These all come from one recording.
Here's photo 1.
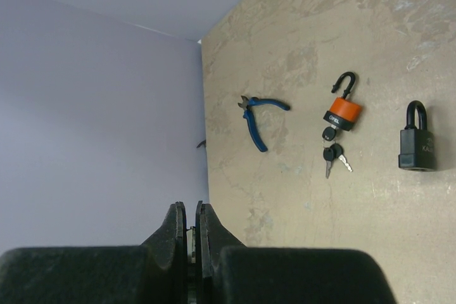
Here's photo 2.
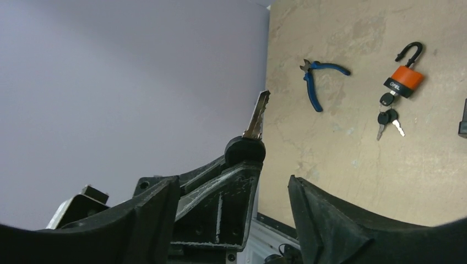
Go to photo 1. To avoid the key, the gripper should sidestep left.
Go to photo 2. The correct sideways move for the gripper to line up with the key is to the right.
